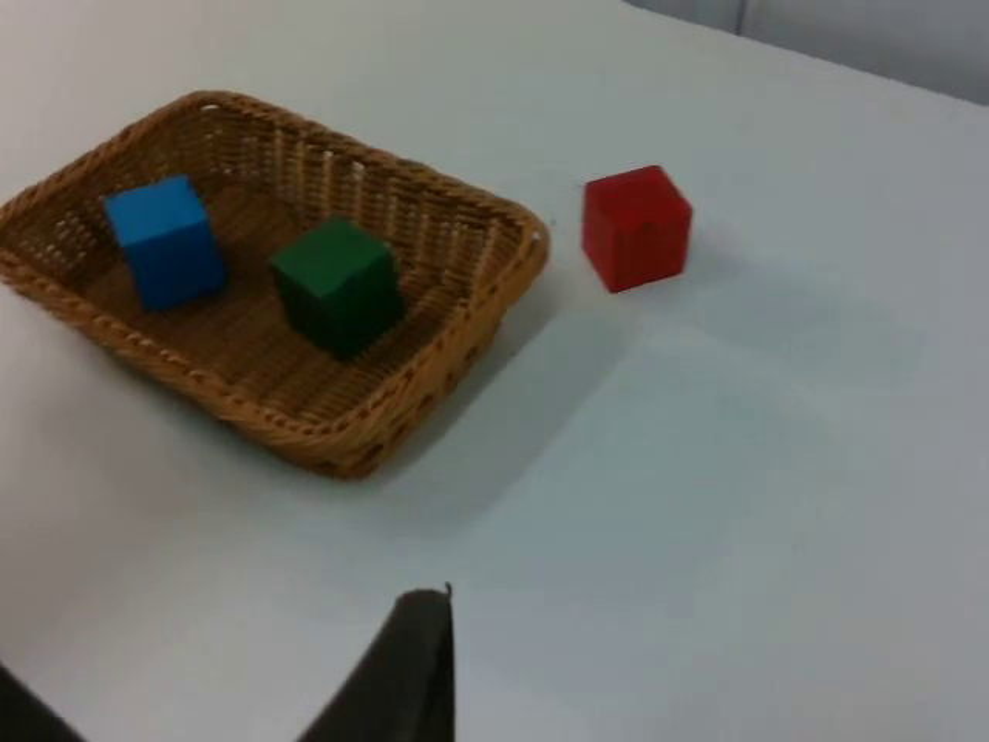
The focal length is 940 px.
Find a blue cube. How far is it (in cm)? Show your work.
Pixel: (159, 220)
Opposite edges: (147, 186), (187, 298)
Span in the image = sqrt((187 - 147)^2 + (298 - 186)^2) = 119 px
Actual span ≈ 6.8 cm
Depth = focal length * actual span / span in the image = 940 * 6.8 / 119 = 53.7 cm
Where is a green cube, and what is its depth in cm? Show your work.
Pixel: (334, 274)
Opposite edges: (303, 237), (376, 338)
Span in the image = sqrt((376 - 303)^2 + (338 - 237)^2) = 125 px
Actual span ≈ 6.8 cm
Depth = focal length * actual span / span in the image = 940 * 6.8 / 125 = 51.1 cm
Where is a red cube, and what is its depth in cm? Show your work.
Pixel: (637, 215)
Opposite edges: (623, 174), (651, 280)
Span in the image = sqrt((651 - 623)^2 + (280 - 174)^2) = 110 px
Actual span ≈ 6.5 cm
Depth = focal length * actual span / span in the image = 940 * 6.5 / 110 = 55.5 cm
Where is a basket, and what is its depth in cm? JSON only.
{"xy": [269, 170], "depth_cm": 61.6}
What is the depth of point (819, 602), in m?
0.425
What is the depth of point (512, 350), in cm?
53.9
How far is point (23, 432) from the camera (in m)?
0.514
